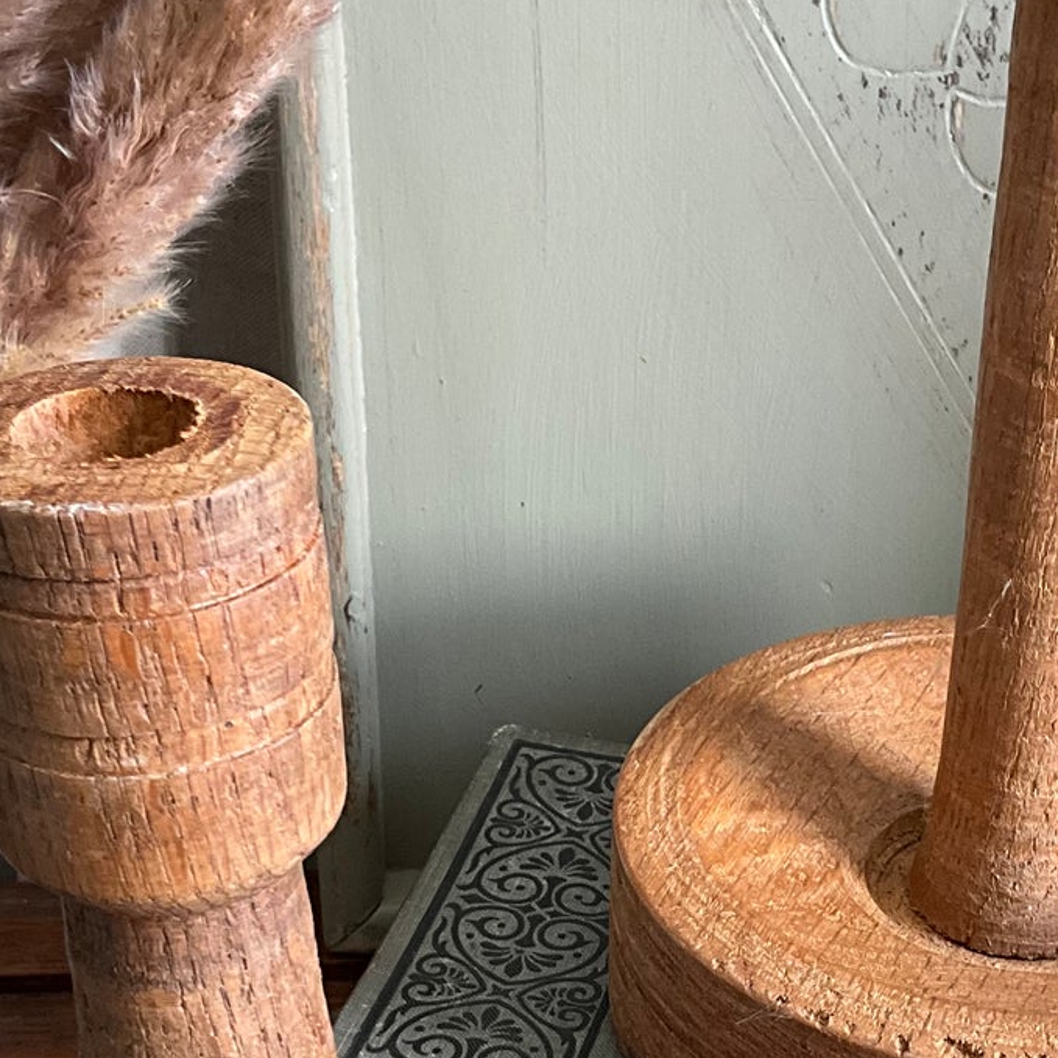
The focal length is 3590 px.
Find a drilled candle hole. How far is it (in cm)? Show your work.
Pixel: (108, 423)
Edge pixels: (14, 429), (198, 416)
Size in pixels = sqrt((198 - 14)^2 + (429 - 416)^2) = 184 px
Physical size: about 2.0 cm
Distance from the camera = focal length * physical size / size in pixels = 3590 * 2.0 / 184 = 39.0 cm
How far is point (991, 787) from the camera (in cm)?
55.4
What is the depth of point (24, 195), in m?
0.558
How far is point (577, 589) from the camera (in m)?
0.709
